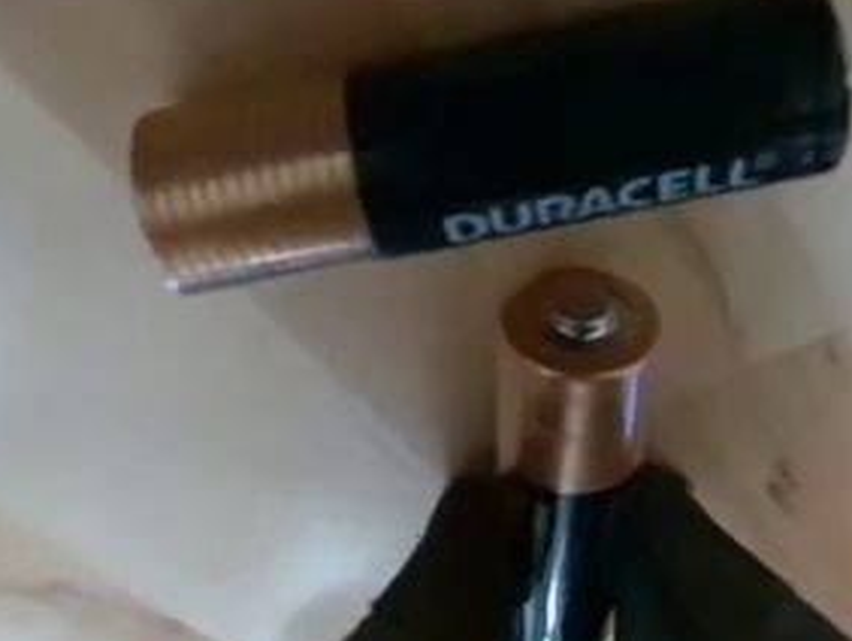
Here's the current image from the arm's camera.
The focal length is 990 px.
Let me know the length of the coppery-ended battery seen at (639, 110). [mm] Digits only.
=> 44
Determine the physical width of the coppery-ended battery seen at (639, 110). [mm] Digits only.
=> 12
depth from camera for the coppery-ended battery seen at (639, 110)
[mm] Digits only.
=> 61
